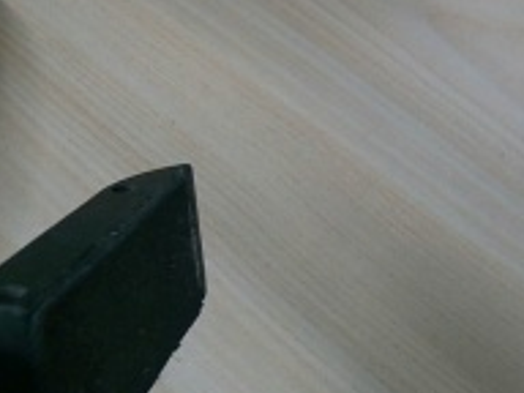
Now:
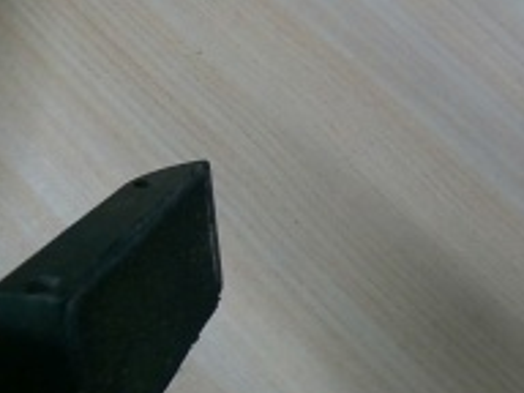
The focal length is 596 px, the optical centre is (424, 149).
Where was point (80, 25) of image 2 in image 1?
[66, 108]
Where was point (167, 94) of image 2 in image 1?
[146, 161]
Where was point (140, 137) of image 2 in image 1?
hidden
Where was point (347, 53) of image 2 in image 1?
[303, 111]
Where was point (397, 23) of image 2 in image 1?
[345, 81]
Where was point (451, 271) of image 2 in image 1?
[407, 297]
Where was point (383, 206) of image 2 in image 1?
[343, 243]
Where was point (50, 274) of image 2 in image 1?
on the gripper
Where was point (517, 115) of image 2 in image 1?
[456, 153]
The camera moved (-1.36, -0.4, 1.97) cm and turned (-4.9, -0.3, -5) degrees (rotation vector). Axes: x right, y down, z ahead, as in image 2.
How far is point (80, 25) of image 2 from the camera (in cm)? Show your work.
In image 1: (66, 108)
Lens distortion: small
Corrected for the turn = (66, 108) rotated by (4.9, 0.3, 5) degrees = (73, 25)
Parallax in x = 73 - 80 = -7 px, too small to triangulate
Depth by eye ~ 16.3 cm
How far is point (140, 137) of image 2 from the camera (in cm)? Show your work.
In image 1: hidden, so can't triangulate
Depth by eye ~ 15.5 cm
